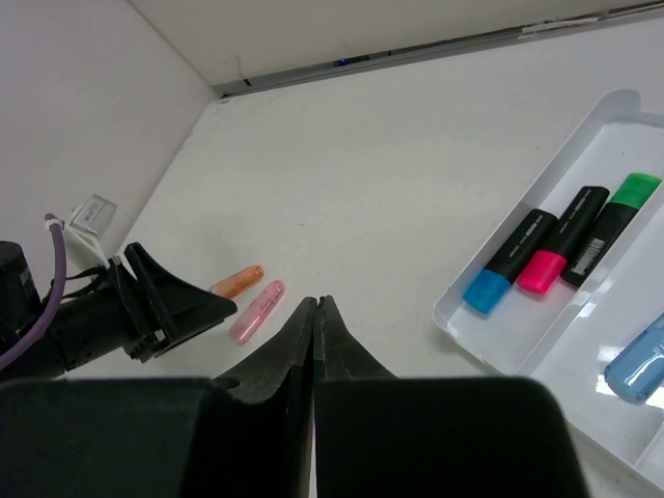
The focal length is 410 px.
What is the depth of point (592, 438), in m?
0.258
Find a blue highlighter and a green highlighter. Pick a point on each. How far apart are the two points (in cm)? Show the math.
Blue highlighter: at (494, 280), depth ≈ 34.0 cm
Green highlighter: at (639, 186), depth ≈ 31.8 cm
Difference across the image ≈ 13.1 cm
Depth difference = 34.0 − 31.8 = 2.2 cm
Distance = √(difference across the image² + depth difference²) = √(13.1² + 2.2²) = 13.3 cm
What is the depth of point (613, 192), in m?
0.341
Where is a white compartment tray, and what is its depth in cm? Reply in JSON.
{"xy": [558, 339], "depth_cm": 30.7}
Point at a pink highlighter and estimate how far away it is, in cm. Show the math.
Position in the image: (254, 315)
Edges: (234, 340), (280, 282)
Size in the image = √((280 − 234)² + (340 − 282)²) = 74 px
Physical size ≈ 8.5 cm
Distance from the camera = focal length × physical size / size in the image = 410 × 8.5 / 74 = 47.1 cm
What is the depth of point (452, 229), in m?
0.405
